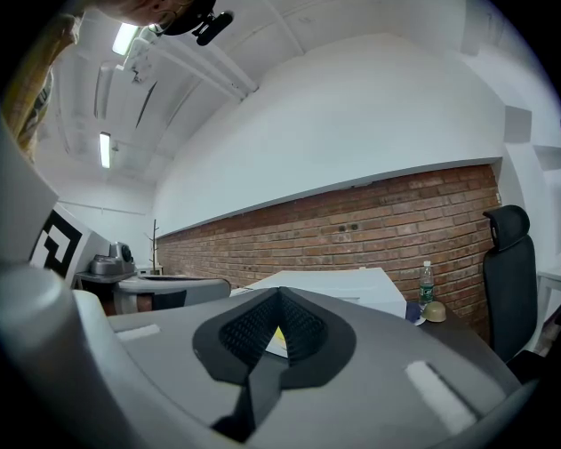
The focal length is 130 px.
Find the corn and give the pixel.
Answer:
(278, 335)

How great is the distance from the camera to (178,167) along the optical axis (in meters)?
1.973

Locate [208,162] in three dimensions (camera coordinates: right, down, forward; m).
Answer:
(-0.811, -0.699, 1.324)

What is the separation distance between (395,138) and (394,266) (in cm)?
65.4

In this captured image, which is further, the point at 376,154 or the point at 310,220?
the point at 310,220

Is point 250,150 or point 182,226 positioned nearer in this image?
point 250,150

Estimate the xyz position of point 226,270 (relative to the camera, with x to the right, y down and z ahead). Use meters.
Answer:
(-0.530, 0.453, 1.224)

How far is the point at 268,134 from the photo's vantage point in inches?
35.15

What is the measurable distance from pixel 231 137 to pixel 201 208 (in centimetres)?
79.1

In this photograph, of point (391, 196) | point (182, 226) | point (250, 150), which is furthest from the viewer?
point (182, 226)

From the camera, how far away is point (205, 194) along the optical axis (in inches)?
50.08

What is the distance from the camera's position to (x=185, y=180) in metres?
1.669

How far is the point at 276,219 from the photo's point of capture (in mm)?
958

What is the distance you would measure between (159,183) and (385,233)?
4.613m

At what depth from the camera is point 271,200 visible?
0.829 m

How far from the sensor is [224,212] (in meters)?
1.069

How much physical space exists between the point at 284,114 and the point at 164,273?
3865mm

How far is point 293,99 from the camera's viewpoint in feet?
2.629
